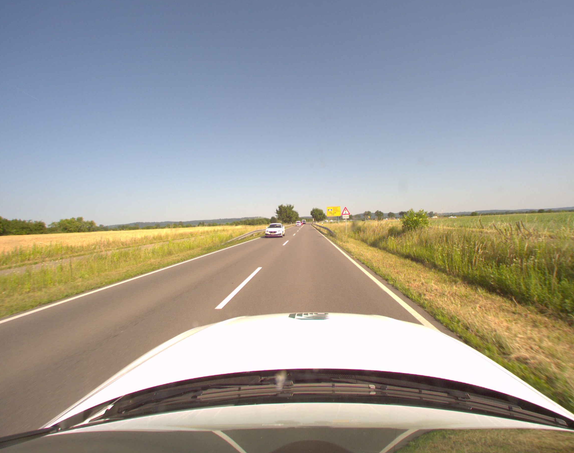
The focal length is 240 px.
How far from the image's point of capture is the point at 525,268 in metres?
4.81

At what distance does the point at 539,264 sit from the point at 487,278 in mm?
1000

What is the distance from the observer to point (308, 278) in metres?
6.66

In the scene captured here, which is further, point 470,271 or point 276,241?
point 276,241

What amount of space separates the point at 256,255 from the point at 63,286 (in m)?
6.58

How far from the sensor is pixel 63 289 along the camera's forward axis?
657 centimetres

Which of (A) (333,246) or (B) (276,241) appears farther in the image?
(B) (276,241)

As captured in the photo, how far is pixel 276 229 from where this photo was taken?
84.3 feet

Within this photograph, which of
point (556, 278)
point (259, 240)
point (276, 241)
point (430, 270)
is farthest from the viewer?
point (259, 240)

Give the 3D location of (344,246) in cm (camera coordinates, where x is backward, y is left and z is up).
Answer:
(-1382, -336, -115)

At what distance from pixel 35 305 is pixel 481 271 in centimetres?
961

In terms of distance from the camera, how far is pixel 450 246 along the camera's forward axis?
8.31 metres

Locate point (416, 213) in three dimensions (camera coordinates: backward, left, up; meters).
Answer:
(-12.77, -7.09, 0.72)

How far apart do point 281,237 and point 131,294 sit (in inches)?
740

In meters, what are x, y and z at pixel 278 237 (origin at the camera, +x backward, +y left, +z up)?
(-25.64, 0.75, -1.08)

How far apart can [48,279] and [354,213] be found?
19.8m

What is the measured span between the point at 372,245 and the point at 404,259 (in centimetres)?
586

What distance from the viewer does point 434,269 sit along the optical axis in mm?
7333

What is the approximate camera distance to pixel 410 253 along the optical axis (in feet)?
30.8

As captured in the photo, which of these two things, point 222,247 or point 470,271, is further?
point 222,247

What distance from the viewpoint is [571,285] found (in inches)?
162

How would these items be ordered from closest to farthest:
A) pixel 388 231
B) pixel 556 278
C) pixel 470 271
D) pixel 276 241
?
1. pixel 556 278
2. pixel 470 271
3. pixel 388 231
4. pixel 276 241

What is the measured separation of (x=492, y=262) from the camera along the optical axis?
18.5ft
